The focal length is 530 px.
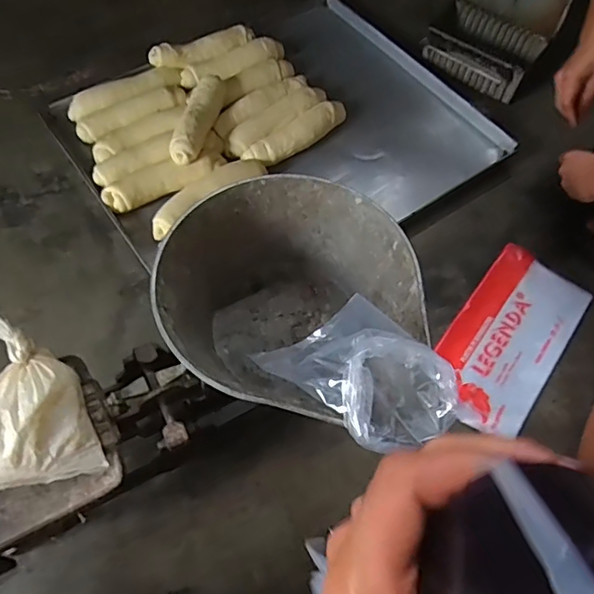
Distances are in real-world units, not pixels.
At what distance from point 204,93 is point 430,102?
43.4 cm

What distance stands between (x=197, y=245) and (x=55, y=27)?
0.852 metres

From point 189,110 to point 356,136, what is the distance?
0.307 metres

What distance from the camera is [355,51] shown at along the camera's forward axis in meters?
1.081

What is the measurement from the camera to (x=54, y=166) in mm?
918

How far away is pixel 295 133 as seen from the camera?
92.6cm

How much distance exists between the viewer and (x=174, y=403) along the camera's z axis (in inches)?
24.95

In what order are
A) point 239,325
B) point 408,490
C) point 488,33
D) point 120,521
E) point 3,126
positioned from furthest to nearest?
1. point 488,33
2. point 3,126
3. point 120,521
4. point 239,325
5. point 408,490

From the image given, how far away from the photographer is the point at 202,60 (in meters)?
1.016

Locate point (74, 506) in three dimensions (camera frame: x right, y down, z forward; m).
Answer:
(-0.216, 0.205, 0.515)

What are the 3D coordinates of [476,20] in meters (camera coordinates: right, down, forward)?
(0.368, -0.567, 1.084)

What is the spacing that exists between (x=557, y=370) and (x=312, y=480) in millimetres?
414

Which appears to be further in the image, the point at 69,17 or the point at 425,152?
the point at 69,17

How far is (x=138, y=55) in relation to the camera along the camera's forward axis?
1.067m

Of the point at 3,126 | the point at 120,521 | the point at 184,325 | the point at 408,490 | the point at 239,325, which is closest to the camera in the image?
the point at 408,490

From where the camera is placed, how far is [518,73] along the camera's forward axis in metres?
0.995

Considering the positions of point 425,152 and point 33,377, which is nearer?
point 33,377

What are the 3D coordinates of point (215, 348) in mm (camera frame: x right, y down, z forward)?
(-87, 55, 568)

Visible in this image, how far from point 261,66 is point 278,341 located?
2.158ft

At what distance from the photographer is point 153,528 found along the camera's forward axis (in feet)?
2.156

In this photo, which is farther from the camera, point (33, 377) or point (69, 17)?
point (69, 17)

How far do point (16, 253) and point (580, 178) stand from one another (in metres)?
0.858

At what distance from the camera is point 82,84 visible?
3.356 ft
